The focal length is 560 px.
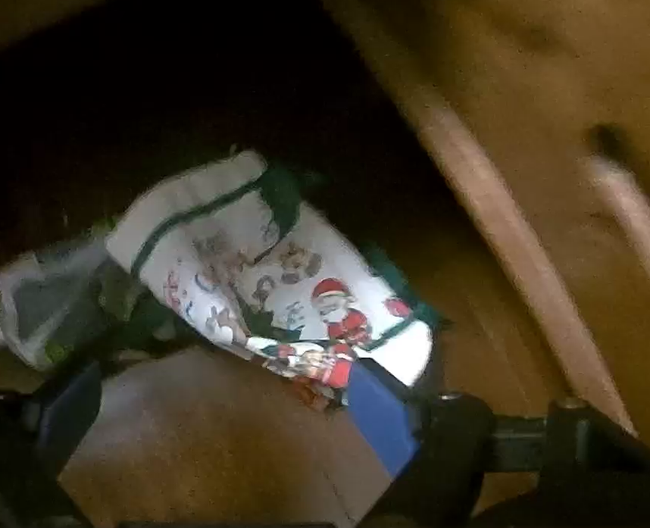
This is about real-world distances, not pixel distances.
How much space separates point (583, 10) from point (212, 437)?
30.0 centimetres

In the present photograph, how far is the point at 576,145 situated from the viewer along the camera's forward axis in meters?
0.185

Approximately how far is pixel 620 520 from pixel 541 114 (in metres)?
0.166

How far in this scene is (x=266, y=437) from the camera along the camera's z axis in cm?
33.3

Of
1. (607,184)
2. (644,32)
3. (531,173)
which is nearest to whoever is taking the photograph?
(644,32)

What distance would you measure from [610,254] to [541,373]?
7.17 inches

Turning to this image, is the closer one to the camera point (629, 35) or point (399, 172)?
point (629, 35)

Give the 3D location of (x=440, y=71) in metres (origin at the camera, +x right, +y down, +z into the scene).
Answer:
(0.055, -0.087, 0.242)

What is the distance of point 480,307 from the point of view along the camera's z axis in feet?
1.199

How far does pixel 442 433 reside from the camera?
0.283 feet

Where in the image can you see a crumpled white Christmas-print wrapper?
[285,288]

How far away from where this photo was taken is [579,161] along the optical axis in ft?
0.617

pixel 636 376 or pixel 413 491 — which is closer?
pixel 413 491

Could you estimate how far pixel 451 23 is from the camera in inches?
8.48

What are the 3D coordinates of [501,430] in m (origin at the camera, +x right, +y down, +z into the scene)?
(0.031, 0.029, 0.091)

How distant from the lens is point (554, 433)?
8.8cm

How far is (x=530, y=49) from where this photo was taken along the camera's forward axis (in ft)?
0.591
